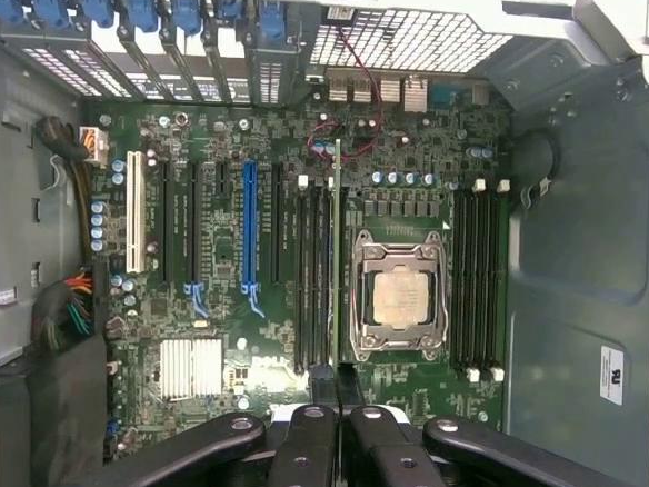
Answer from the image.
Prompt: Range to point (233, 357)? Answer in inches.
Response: around 13.0 inches

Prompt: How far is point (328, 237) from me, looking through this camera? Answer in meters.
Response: around 0.336 meters

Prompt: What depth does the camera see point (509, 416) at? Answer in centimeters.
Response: around 35.6 centimeters

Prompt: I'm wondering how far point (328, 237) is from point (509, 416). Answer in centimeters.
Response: around 20.7 centimeters

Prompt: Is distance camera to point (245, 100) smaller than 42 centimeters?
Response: yep

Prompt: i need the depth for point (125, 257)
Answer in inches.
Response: around 12.4 inches

